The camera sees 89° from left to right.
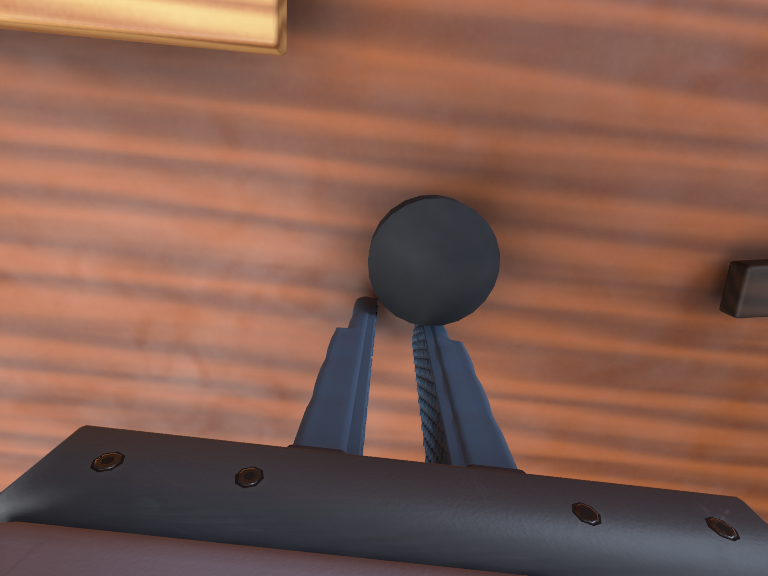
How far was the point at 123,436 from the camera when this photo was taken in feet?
0.237

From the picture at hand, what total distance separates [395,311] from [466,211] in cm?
5.2

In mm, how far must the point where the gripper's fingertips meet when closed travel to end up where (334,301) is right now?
35

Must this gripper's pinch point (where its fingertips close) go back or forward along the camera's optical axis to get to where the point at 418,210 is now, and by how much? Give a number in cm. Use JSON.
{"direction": "back", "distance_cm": 5.2}

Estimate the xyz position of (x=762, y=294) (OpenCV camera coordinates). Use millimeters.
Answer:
(187, 3, 193)

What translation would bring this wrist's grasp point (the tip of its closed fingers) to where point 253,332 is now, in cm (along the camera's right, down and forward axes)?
(-7.9, 0.7, 1.2)

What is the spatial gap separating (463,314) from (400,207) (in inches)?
2.12

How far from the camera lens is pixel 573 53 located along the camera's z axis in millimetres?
176

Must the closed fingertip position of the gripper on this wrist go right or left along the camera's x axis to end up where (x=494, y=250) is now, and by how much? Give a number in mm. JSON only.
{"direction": "right", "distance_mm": 40}

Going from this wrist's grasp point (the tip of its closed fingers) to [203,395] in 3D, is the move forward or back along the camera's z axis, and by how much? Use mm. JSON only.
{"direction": "forward", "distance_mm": 24}

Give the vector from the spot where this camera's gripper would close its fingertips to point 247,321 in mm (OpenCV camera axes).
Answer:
(-82, 1, 9)

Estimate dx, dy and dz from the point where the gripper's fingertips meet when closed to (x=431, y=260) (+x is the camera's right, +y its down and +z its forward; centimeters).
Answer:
(1.4, -2.9, -4.8)

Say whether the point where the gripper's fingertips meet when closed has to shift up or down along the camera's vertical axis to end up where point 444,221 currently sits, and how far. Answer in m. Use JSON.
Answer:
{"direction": "up", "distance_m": 0.044}

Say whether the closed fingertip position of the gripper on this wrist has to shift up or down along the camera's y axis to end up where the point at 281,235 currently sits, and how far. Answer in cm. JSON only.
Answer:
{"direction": "up", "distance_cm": 4.5}

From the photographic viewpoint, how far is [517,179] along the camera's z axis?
194mm

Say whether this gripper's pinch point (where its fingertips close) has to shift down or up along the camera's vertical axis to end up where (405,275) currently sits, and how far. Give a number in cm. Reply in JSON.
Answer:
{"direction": "up", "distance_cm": 2.3}

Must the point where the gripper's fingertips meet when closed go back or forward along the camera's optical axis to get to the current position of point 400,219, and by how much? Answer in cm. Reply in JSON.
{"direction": "back", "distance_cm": 5.1}

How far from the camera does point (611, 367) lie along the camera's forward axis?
0.747 ft

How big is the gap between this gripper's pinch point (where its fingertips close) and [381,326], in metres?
0.014

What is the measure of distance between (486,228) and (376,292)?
5.3 centimetres
